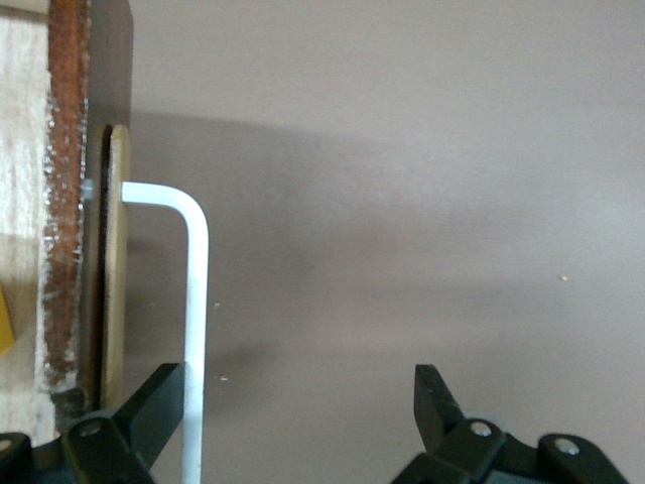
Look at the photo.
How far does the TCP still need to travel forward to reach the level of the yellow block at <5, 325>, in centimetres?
~0.5cm.
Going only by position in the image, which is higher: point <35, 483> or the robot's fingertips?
The robot's fingertips.
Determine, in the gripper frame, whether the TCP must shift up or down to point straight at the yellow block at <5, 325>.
Up.
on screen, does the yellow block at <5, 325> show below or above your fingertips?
Above.
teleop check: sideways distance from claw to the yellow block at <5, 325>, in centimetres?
12.8cm to the left.
